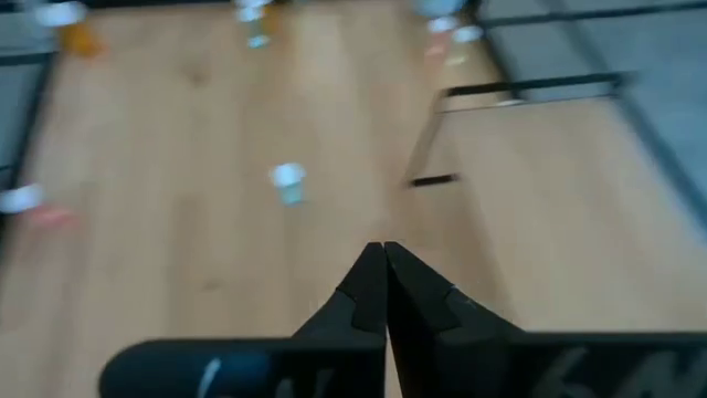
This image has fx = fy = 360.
The distance between the camera and the spot at [510, 294] comes out to 28.9 centimetres.
The vector from the spot at [510, 294] to the spot at [351, 287] has a length of 25.8 centimetres.
The spot at [530, 177] appears at a camera distance of 34.5 centimetres.
Weighing the spot at [351, 287] against the spot at [150, 310] for camera distance, the nearer is the spot at [351, 287].
The z-distance from the camera to the spot at [431, 63] is 61.7 centimetres.
Going straight from the spot at [637, 93] to the spot at [431, 63] covers 181.7 centimetres.
